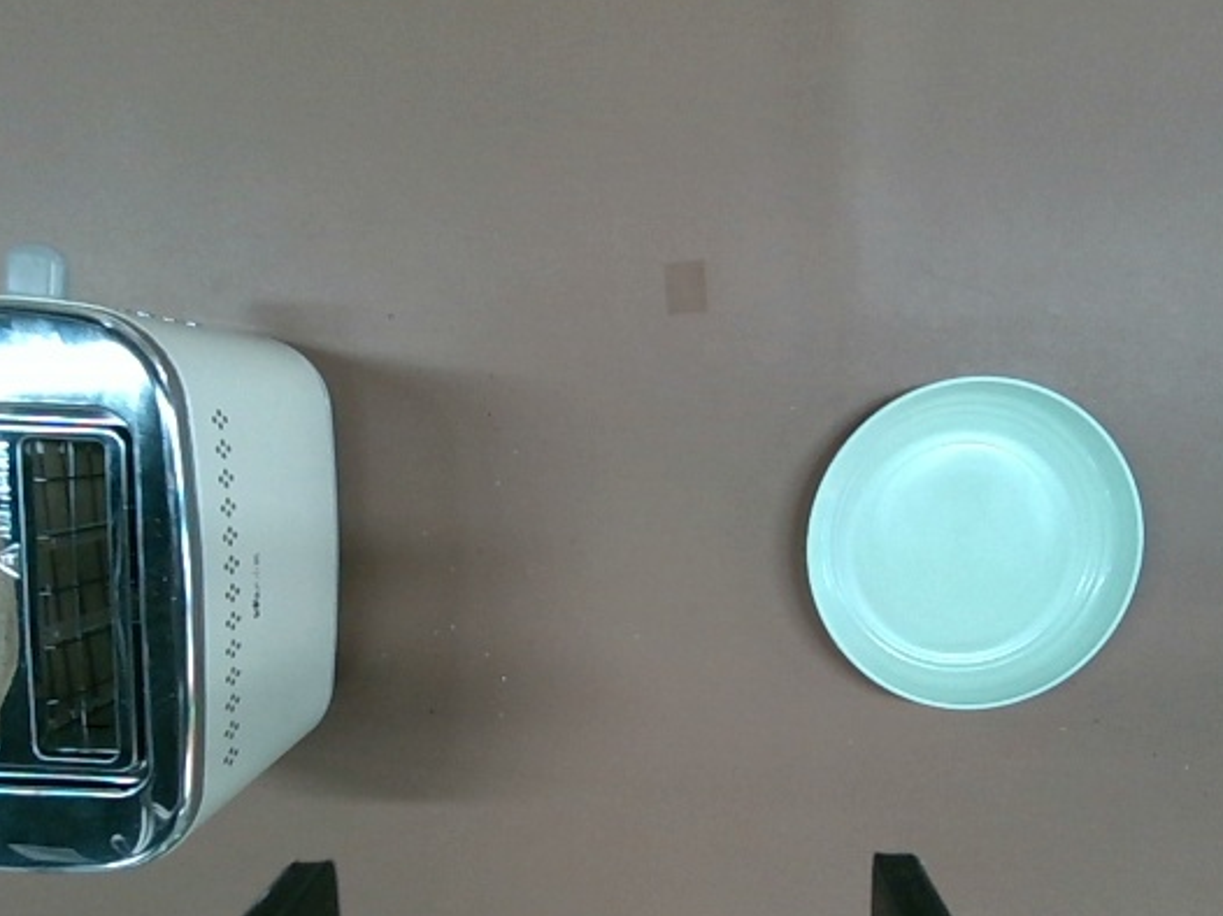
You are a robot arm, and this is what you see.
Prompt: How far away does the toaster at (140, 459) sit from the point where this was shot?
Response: 14.5 in

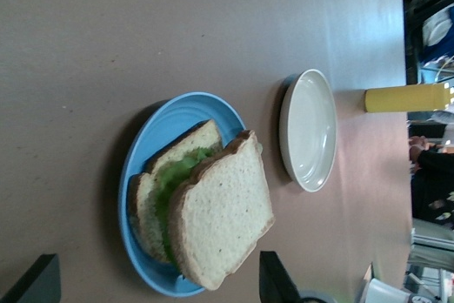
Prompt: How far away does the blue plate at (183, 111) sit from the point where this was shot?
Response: 13.4 in

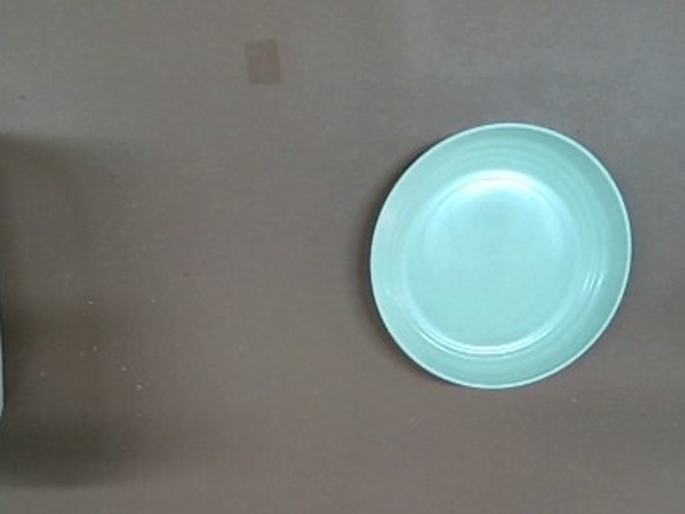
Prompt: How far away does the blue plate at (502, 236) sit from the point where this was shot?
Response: 20.9 in

